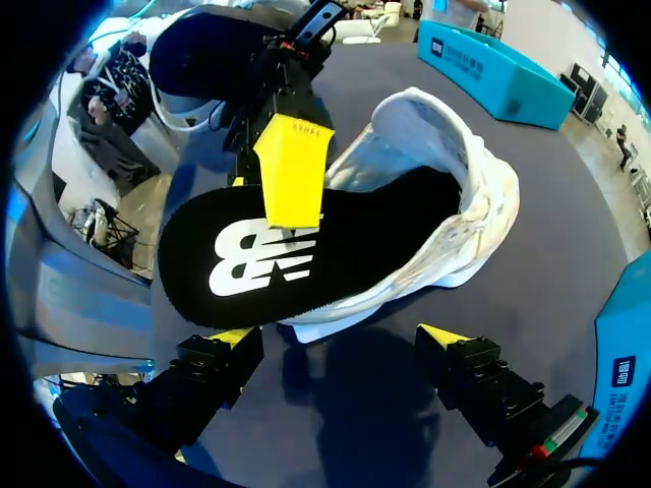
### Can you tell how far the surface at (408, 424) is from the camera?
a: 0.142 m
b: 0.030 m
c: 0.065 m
a: 0.142 m

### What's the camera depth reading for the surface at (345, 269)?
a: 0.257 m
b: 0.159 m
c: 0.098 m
c: 0.098 m

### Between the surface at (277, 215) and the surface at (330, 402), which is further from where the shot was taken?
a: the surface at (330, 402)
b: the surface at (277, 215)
a: the surface at (330, 402)

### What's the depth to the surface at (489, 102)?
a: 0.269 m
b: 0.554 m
a: 0.269 m

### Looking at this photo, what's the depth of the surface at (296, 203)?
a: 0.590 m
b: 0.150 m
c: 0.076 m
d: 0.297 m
c: 0.076 m

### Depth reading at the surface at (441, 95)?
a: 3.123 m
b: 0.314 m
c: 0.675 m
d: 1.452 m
b: 0.314 m

